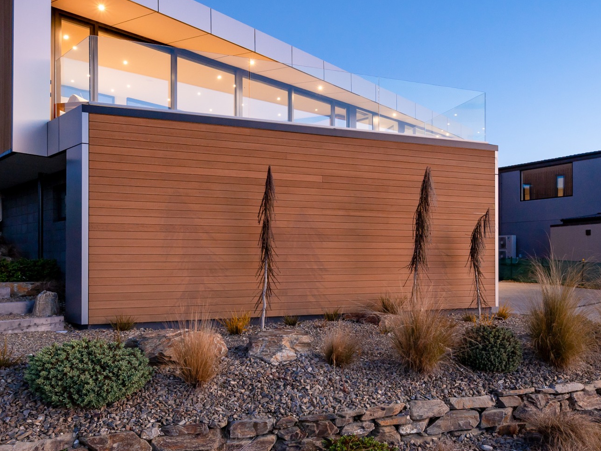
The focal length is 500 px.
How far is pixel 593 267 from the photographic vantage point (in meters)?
12.7

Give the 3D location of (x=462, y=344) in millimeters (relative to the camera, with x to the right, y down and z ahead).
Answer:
(1821, 1333, 5314)

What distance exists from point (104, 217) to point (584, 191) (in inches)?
662

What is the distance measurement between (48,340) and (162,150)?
3.01 metres

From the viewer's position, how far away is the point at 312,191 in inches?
321

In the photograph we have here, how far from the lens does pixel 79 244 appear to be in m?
7.09

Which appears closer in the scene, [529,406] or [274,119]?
[529,406]

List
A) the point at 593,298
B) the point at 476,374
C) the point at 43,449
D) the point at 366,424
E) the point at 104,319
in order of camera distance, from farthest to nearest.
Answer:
1. the point at 593,298
2. the point at 104,319
3. the point at 476,374
4. the point at 366,424
5. the point at 43,449

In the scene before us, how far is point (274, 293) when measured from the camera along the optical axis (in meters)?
7.81

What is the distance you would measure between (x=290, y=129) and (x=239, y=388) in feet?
15.5

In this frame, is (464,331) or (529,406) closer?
(529,406)

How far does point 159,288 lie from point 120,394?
328 centimetres

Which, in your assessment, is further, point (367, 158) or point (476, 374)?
point (367, 158)

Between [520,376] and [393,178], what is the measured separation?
437 centimetres

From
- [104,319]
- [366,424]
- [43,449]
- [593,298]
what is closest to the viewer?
[43,449]

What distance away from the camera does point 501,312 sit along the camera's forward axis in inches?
311

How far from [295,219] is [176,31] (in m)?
4.89

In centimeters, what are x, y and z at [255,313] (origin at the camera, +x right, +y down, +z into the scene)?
(-64, 137, 769)

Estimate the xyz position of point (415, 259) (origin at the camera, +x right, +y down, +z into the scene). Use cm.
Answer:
(189, 57, 792)

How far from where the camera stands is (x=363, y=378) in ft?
15.9

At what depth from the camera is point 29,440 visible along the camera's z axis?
11.9 feet

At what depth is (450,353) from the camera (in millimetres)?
5297

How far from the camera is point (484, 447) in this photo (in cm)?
426
